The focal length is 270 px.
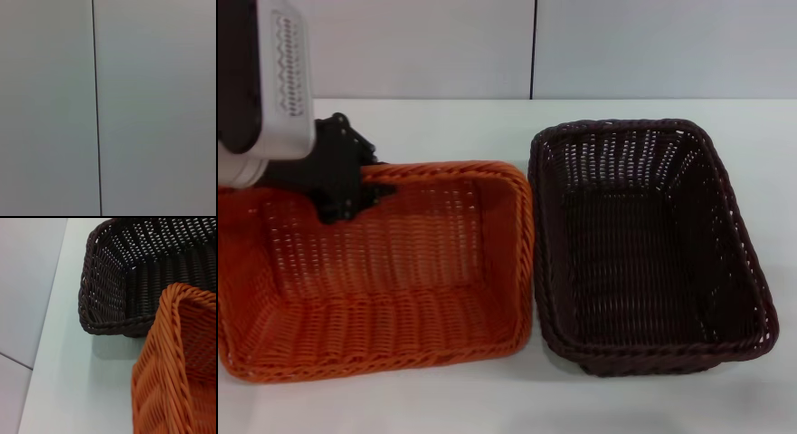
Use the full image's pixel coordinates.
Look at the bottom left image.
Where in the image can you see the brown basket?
(112, 285)

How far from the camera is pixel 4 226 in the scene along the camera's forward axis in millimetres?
497

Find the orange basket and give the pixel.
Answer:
(197, 367)

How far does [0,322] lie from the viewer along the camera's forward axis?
0.479 m

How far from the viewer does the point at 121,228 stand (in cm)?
41.2

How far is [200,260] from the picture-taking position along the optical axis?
0.395 meters

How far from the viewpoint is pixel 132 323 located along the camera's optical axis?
29.2 cm

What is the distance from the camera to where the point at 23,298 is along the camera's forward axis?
52.4 centimetres

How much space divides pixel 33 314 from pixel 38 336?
0.047 meters

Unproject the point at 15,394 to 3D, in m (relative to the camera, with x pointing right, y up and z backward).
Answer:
(-0.171, -0.127, -0.508)

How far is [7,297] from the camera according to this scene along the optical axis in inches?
19.35

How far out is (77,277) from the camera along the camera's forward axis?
0.541 metres

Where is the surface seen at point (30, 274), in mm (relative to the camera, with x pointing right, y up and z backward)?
(-152, 103, -542)
